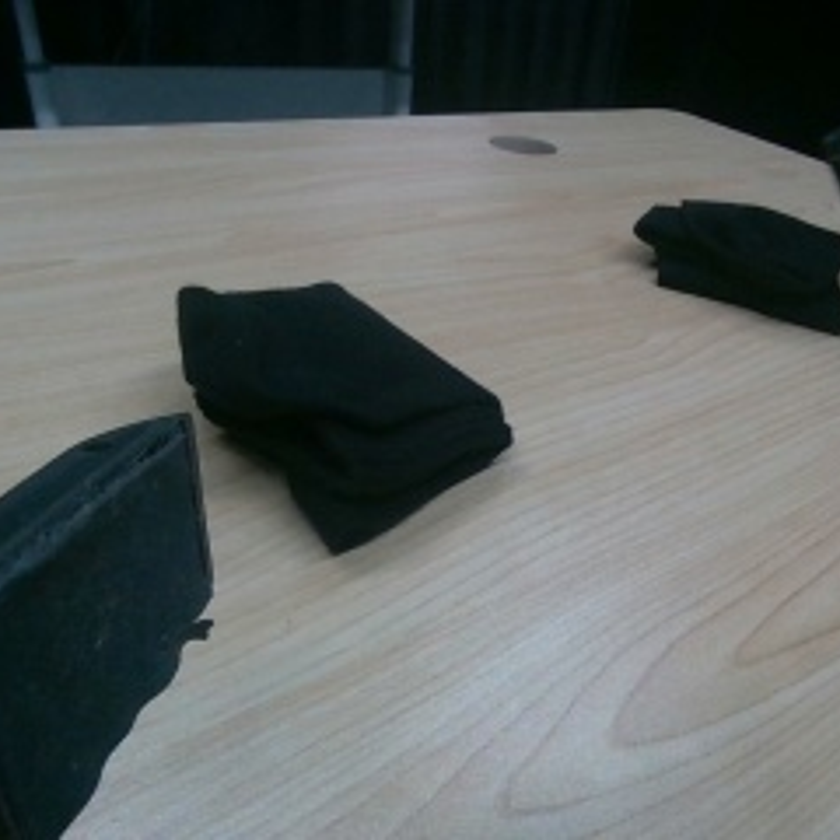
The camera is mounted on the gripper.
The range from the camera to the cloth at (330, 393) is 0.198 metres.
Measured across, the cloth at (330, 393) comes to 0.081 metres.
